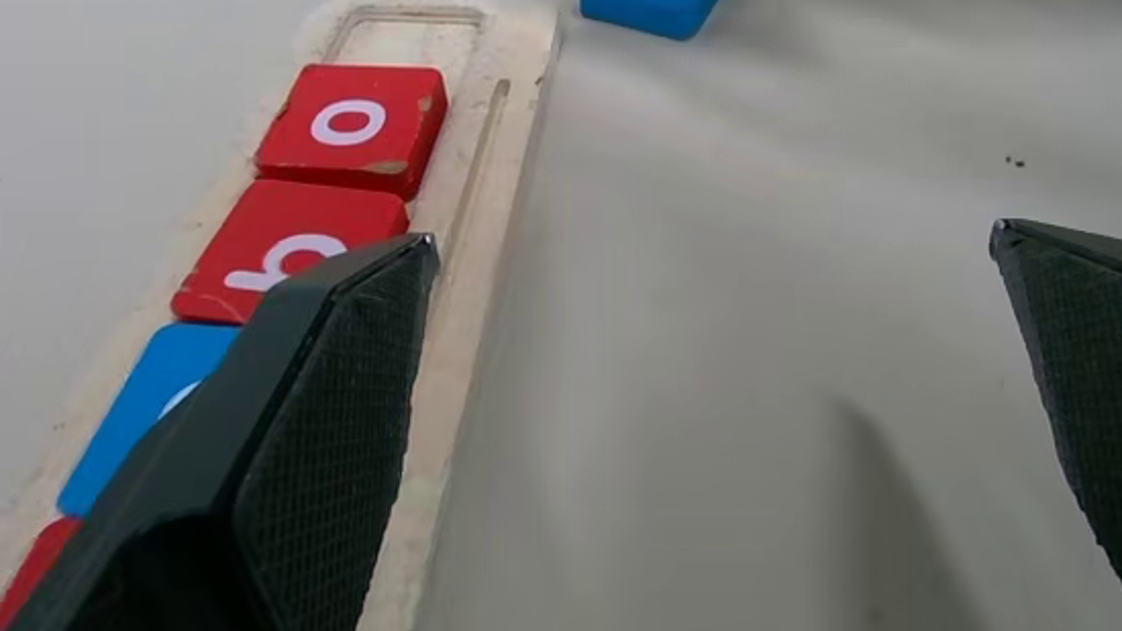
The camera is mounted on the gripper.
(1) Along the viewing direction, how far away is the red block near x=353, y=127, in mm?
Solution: I'd say 162 millimetres.
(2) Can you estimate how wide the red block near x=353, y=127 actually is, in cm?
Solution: My estimate is 3.3 centimetres.
